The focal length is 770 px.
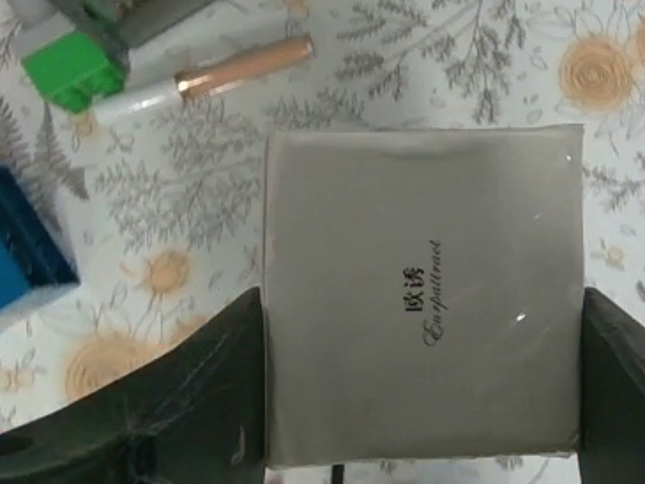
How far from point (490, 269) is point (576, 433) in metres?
0.031

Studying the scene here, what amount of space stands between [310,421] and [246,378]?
0.72 inches

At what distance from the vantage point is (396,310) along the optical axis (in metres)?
0.128

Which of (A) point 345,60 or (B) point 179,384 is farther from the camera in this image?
(A) point 345,60

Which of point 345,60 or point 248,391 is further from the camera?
point 345,60

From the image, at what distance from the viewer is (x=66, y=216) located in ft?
1.218

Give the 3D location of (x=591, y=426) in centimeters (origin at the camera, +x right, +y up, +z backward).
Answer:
(4.3, -2.9, -11.8)

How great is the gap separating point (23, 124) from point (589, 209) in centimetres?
27.4

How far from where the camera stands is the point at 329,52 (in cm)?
37.3

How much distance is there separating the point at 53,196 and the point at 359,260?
0.903ft

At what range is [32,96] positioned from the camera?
372 millimetres

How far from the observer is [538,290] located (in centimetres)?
12.5

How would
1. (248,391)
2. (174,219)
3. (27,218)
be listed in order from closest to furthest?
(248,391)
(27,218)
(174,219)

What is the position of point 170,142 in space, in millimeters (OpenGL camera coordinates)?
(-70, 47, -372)

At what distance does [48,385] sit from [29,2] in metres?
0.175

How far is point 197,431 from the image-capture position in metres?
0.095

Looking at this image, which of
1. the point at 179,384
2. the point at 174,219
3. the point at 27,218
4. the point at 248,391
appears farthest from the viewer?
the point at 174,219

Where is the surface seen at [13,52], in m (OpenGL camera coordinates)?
(-0.141, 0.089, -0.372)

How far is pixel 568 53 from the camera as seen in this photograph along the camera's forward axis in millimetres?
375

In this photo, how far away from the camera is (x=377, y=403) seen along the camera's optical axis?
0.128 metres

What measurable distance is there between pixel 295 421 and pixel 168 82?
0.261 m

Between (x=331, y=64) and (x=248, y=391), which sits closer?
(x=248, y=391)

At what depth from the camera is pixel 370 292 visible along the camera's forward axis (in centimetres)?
12.9
